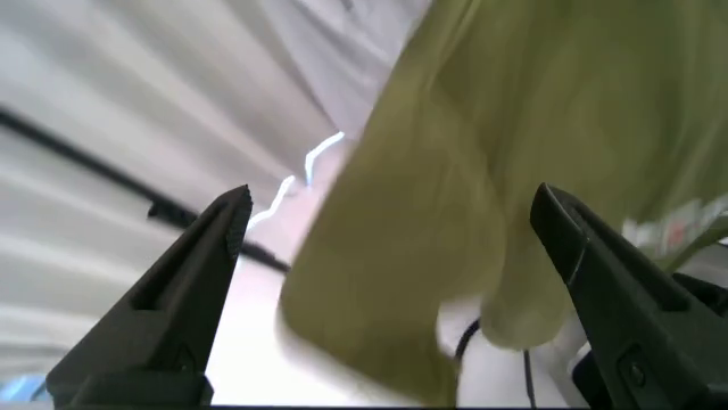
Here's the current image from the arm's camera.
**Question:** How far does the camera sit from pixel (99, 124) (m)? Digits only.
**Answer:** 0.978

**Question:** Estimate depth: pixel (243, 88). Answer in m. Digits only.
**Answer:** 1.172

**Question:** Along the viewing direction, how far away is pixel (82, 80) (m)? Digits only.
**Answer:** 0.899

